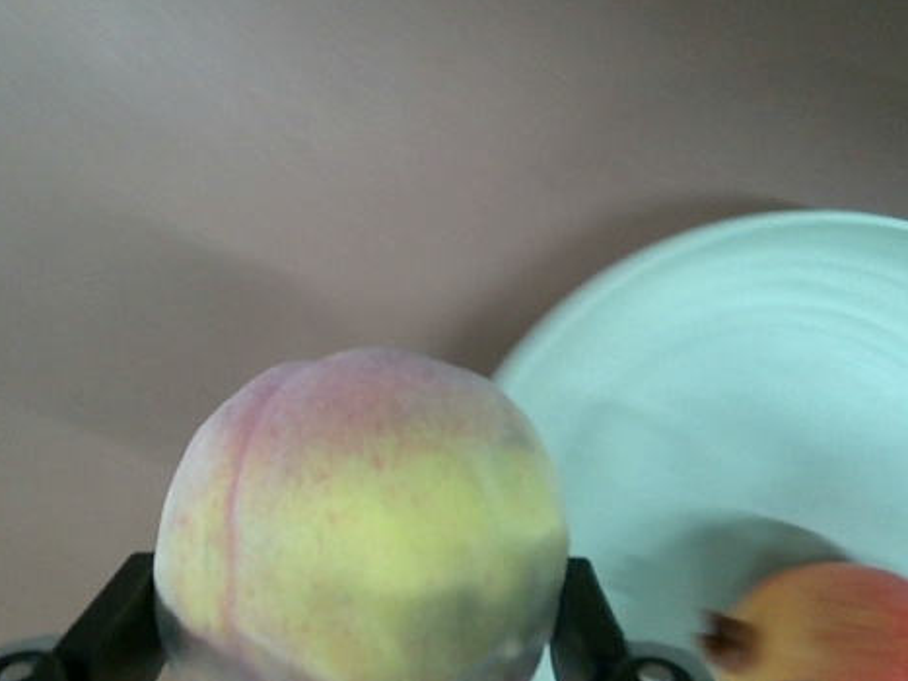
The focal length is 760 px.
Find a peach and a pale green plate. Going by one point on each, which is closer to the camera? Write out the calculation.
Peach: pixel (360, 547), depth ≈ 12.5 cm
Pale green plate: pixel (784, 388), depth ≈ 25.3 cm
Depths: 12.5 < 25.3
Closer: peach
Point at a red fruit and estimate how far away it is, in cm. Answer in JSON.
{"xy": [858, 631], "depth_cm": 21.9}
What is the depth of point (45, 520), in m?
0.273
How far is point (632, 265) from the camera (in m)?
0.234
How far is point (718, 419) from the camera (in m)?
0.255
